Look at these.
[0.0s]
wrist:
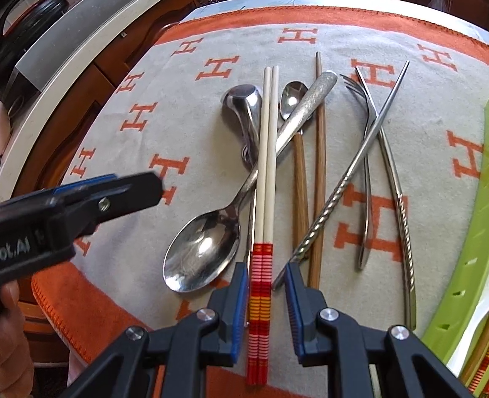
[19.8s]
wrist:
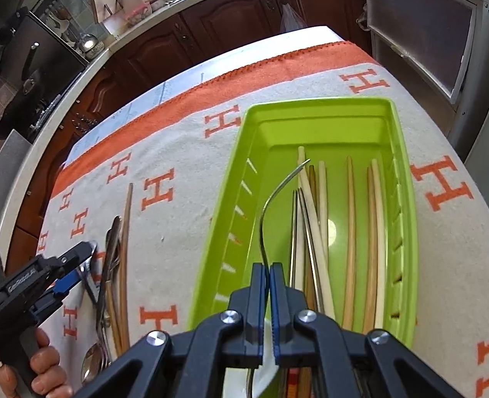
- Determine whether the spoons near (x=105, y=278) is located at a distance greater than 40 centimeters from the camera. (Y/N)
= N
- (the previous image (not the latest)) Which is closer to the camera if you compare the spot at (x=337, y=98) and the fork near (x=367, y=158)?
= fork near (x=367, y=158)
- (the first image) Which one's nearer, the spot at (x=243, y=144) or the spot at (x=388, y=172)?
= spot at (x=388, y=172)
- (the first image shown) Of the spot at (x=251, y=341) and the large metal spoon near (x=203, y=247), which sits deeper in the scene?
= large metal spoon near (x=203, y=247)
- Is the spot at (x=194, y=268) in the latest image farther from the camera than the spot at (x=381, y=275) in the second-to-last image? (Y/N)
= Y
